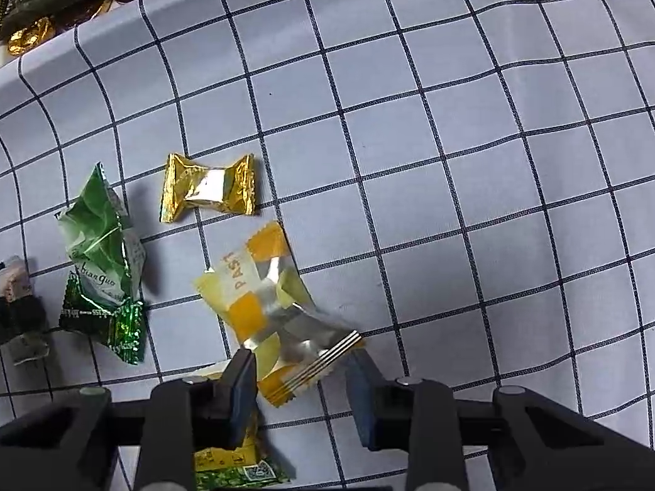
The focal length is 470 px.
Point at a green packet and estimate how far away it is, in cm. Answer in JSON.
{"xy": [102, 305], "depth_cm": 23.2}
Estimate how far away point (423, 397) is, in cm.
8.7
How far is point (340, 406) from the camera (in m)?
0.216
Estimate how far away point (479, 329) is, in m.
0.206
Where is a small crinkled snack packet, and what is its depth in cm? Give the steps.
Pixel: (255, 288)
Endpoints: (229, 253), (320, 377)
Span in the image = √((320 - 229)² + (377 - 253)²) = 154 px
True span ≈ 7.5 cm
Depth = focal length · true span / span in the image = 470 · 7.5 / 154 = 22.9 cm
